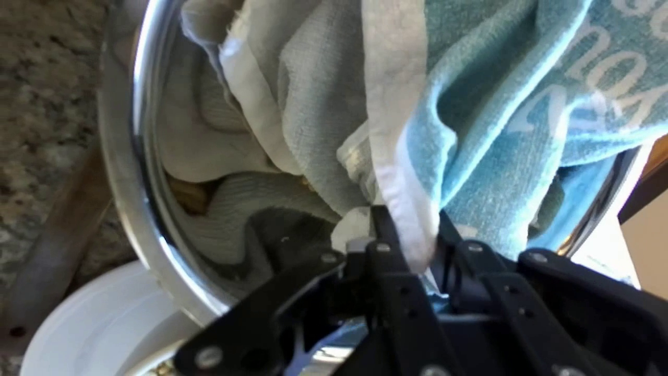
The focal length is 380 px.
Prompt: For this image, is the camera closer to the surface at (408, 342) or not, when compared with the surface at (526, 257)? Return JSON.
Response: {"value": true}

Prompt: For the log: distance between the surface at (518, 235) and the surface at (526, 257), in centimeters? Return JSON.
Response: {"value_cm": 4.5}

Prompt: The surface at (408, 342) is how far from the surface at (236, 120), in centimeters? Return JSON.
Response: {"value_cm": 14.3}

